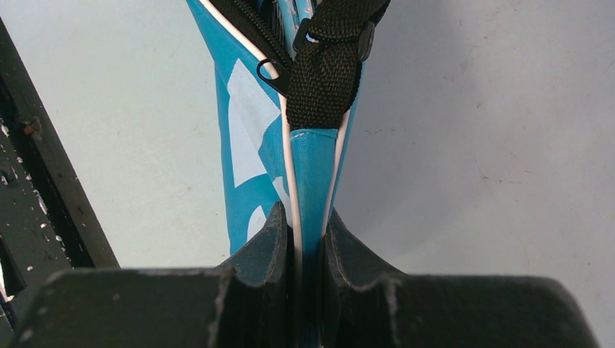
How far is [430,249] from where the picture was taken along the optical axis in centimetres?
35.0

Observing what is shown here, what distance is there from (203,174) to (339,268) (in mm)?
265

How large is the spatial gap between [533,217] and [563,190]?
5.7cm

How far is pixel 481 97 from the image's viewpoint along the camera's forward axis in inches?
14.91

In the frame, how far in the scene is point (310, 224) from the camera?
99 mm

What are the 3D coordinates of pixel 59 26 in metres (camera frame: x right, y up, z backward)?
(-0.245, 0.144, -0.302)

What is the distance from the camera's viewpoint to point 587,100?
0.406m

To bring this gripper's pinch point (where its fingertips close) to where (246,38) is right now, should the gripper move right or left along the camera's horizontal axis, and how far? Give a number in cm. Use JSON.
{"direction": "left", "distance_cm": 2.1}

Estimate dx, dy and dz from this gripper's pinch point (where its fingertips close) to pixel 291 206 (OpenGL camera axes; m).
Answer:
(-0.004, 0.006, 0.050)

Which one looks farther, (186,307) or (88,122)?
(88,122)

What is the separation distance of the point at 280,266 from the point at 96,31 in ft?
1.146

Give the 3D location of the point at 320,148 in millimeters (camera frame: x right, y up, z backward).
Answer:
(3, 8, -100)

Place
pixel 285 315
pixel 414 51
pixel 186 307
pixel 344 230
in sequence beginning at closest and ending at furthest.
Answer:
pixel 186 307 < pixel 285 315 < pixel 344 230 < pixel 414 51

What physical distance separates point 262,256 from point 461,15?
42.1 centimetres

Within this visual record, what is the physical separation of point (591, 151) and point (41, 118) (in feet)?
2.070

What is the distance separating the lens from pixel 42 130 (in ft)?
0.973

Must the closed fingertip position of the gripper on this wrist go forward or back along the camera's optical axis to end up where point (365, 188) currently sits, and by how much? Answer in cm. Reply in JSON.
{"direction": "forward", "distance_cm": 19.3}

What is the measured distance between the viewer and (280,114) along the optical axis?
0.107 meters

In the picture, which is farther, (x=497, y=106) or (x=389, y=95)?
(x=497, y=106)

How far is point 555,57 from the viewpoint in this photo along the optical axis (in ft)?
1.321

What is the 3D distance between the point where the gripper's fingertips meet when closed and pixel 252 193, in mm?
42

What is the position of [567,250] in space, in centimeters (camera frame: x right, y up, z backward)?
(31.8, -9.4, -38.2)

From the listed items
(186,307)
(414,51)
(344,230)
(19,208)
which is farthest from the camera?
(414,51)

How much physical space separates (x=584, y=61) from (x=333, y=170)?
49.2 centimetres

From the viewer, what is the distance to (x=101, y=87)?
0.998 feet

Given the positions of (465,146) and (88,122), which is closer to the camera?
(88,122)

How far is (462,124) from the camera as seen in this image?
37.1 centimetres
